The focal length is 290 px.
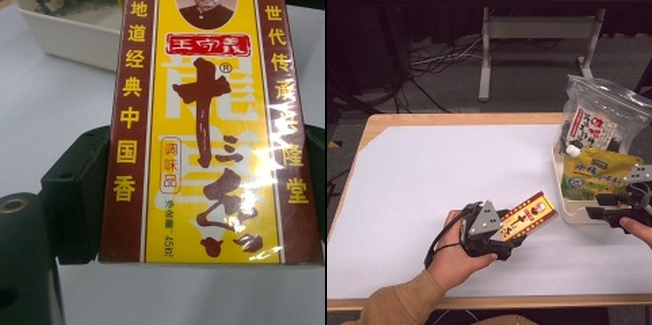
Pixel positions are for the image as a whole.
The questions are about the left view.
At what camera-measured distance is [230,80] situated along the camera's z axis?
0.09 metres

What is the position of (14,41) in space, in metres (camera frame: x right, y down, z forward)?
(-0.172, -0.141, 0.356)

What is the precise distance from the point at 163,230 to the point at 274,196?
2.9 cm

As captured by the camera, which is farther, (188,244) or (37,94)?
(37,94)

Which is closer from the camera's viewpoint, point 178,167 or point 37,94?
point 178,167

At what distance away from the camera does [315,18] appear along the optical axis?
1.125ft

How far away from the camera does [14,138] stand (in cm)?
24.5

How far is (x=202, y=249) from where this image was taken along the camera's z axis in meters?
0.07

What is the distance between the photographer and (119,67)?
8.9 centimetres

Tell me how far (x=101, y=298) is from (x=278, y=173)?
0.12 metres

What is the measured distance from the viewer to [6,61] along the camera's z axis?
1.071ft

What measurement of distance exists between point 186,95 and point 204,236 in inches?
1.56

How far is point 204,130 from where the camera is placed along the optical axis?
80 mm

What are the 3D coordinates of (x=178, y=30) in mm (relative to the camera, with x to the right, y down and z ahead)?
(5, -42, 92)

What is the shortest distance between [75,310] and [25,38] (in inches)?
12.69

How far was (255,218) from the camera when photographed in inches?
2.81

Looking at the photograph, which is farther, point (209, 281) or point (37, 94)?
point (37, 94)
